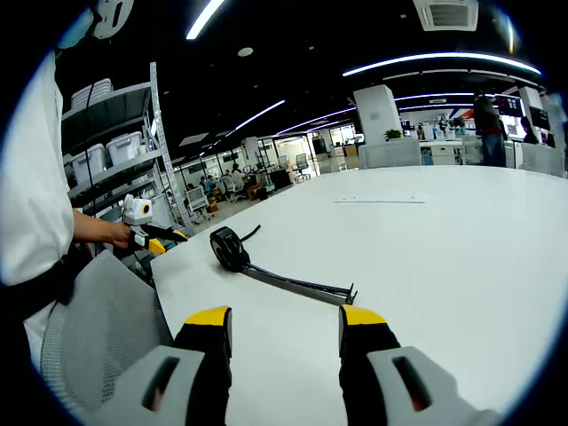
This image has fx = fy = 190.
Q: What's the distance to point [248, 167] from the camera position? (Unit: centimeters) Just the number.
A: 521.0
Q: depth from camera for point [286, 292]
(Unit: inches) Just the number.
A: 10.5
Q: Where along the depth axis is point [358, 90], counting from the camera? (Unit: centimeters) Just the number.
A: 405.5
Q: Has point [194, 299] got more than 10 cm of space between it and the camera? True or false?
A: true
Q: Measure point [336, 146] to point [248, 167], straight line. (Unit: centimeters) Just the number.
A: 266.1
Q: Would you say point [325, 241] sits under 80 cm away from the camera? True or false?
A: true
